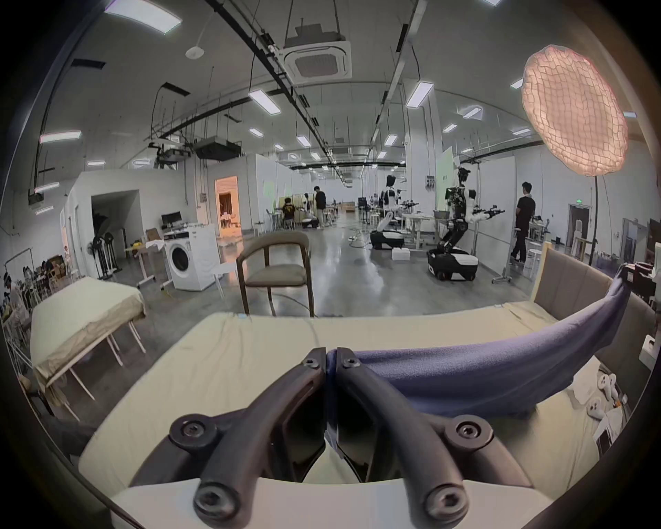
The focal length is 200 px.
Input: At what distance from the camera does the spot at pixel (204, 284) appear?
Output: 233.0 cm
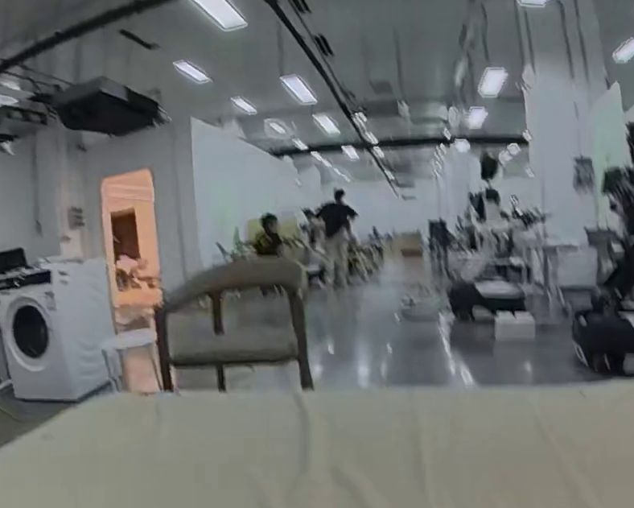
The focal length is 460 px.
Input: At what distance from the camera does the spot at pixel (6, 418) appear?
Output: 228.7 cm
